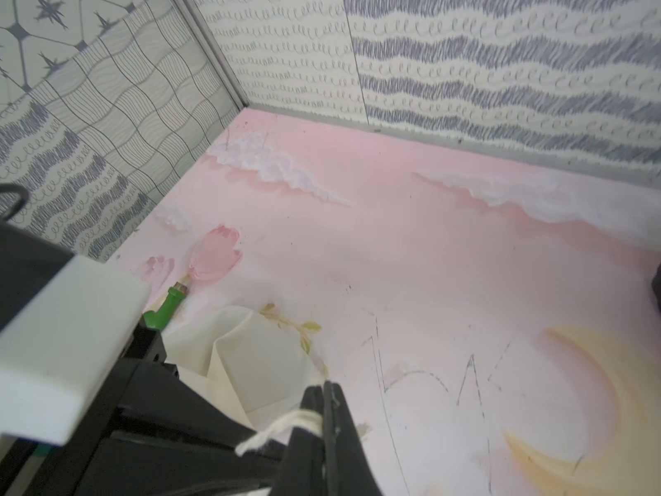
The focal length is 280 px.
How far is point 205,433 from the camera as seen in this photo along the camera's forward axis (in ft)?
0.395

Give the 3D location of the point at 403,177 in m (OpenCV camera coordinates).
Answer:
(0.117, -0.107, 0.451)

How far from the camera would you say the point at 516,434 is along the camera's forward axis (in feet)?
0.883

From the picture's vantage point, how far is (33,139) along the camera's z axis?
46.5cm

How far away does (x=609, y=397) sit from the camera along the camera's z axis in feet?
0.866

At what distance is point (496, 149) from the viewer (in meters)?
0.441

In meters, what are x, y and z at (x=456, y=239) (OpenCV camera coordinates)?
(0.167, -0.012, 0.376)

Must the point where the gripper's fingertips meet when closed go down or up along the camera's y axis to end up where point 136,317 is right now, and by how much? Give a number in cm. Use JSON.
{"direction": "up", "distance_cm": 3.2}

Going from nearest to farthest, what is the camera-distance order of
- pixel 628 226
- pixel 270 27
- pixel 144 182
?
pixel 628 226 < pixel 270 27 < pixel 144 182

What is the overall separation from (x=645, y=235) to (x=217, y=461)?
450mm

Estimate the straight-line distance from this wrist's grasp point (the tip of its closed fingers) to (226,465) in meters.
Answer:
0.060

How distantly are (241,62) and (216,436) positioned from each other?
72.4 cm

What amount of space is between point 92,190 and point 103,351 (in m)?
0.683

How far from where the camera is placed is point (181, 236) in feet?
1.780

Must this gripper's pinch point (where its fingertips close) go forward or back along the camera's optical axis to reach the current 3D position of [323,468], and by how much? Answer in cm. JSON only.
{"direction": "back", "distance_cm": 3.0}

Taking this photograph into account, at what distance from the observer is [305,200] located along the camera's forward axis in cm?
49.0

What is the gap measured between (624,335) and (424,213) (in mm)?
233

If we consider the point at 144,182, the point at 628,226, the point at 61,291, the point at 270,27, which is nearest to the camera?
the point at 61,291

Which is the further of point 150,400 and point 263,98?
point 263,98

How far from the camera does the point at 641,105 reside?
1.029 feet

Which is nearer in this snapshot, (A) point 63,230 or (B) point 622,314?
(B) point 622,314

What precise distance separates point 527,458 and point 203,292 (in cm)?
45.1

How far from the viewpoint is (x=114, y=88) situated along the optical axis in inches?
20.96

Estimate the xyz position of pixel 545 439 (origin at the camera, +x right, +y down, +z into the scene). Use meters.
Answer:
(0.194, 0.162, 0.262)

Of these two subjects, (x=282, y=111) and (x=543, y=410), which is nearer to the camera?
(x=543, y=410)

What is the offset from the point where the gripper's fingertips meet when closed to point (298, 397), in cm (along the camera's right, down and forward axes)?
(-3.5, 11.4, 23.2)

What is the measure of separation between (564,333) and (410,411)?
0.175 metres
